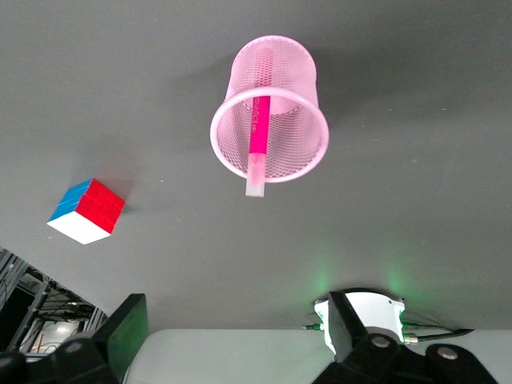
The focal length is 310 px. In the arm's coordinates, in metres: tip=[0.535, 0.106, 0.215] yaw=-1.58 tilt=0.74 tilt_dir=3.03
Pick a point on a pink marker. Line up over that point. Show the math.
Pink marker: pixel (258, 136)
Where the gripper would land: (259, 156)
Gap right in the image ≈ -0.002 m
Gap up in the image ≈ 0.010 m
Image right, in the arm's axes = (cos(yaw), sin(yaw)) = (cos(-1.58), sin(-1.58)) = (-0.009, -1.000)
Image up, in the arm's axes = (-sin(yaw), cos(yaw)) = (1.000, -0.009)
Move = gap right · image right + gap up · image up = -0.002 · (-0.009, -1.000) + 0.010 · (1.000, -0.009) = (0.010, 0.002) m
New position = tip + move = (0.535, 0.106) + (0.010, 0.002) = (0.545, 0.108) m
Distance to move = √(0.010² + 0.002²) = 0.010 m
Lined up to begin with (within 0.02 m)? 0.010 < 0.02, so yes
